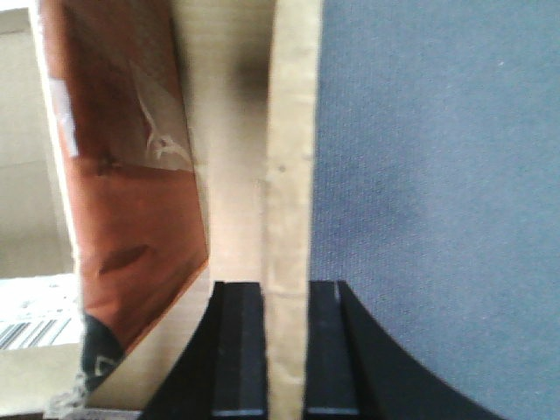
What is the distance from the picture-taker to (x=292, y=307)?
3.14 inches

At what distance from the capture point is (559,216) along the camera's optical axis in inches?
10.15

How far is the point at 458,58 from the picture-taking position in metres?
0.255

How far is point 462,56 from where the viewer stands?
10.02 inches

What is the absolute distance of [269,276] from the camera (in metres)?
0.079

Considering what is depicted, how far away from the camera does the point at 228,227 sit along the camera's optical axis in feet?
0.826

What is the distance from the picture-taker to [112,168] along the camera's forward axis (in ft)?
0.406

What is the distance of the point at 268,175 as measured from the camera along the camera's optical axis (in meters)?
0.076

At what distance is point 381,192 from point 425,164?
31 millimetres

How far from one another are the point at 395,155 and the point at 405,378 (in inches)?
7.88

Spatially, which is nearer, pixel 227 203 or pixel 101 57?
pixel 101 57

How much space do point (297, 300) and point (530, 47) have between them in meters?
0.247

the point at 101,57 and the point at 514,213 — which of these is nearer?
the point at 101,57

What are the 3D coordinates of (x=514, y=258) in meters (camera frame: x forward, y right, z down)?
(0.261, 0.141, 0.037)

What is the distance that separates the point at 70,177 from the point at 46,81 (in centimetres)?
2.2

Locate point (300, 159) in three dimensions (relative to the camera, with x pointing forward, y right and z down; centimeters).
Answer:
(7.5, 0.4, -0.6)

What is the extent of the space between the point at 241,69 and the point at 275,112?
0.180 metres

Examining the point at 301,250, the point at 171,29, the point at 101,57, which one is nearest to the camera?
the point at 301,250

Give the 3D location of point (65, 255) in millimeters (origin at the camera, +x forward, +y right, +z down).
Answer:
(245, -121, 34)

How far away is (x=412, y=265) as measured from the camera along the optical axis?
0.263 m

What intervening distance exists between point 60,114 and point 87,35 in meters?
0.029

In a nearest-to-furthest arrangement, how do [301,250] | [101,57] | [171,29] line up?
[301,250]
[101,57]
[171,29]

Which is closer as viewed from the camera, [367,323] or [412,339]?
[367,323]
